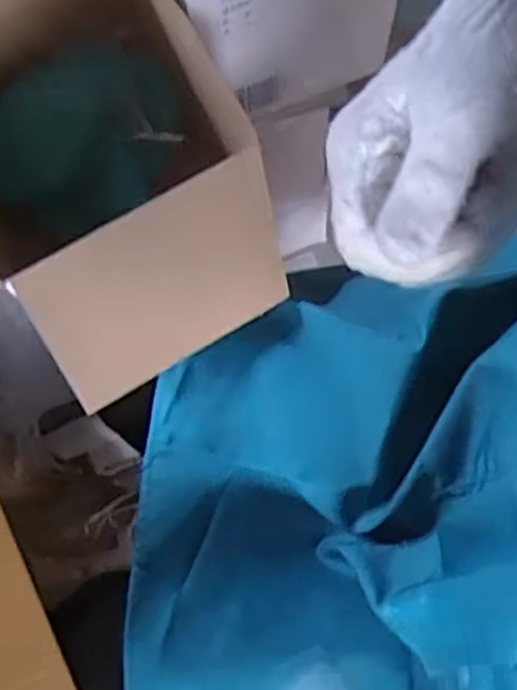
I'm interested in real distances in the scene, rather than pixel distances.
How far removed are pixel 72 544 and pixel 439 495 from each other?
2.059 ft

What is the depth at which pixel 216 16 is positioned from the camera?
0.592 m

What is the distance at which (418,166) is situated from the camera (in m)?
0.287

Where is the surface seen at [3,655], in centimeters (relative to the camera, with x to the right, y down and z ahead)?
(-15.4, 18.9, 44.9)

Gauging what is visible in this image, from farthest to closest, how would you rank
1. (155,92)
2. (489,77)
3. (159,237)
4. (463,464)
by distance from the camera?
1. (155,92)
2. (159,237)
3. (463,464)
4. (489,77)

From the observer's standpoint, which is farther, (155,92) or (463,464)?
(155,92)

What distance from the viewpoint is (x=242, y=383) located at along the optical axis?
505 mm

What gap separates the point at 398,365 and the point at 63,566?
0.654m

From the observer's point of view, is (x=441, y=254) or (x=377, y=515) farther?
(x=377, y=515)

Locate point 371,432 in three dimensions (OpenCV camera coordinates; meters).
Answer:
(0.073, 0.056, 0.470)

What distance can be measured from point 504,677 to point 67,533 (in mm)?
711

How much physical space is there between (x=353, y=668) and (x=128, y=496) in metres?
0.603

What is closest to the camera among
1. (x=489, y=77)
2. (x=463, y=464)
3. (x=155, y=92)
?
(x=489, y=77)

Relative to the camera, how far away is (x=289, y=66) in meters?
0.692

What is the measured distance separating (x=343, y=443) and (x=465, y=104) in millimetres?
250

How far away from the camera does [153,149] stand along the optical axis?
0.705 metres

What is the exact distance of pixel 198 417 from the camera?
51.9 cm

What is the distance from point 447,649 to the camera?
0.398 m

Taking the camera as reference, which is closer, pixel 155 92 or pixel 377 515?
pixel 377 515

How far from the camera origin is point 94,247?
1.635ft

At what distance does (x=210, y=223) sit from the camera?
51.0 cm

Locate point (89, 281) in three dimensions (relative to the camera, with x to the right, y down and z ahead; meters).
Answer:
(-0.109, -0.040, 0.501)

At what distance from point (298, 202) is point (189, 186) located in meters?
0.455
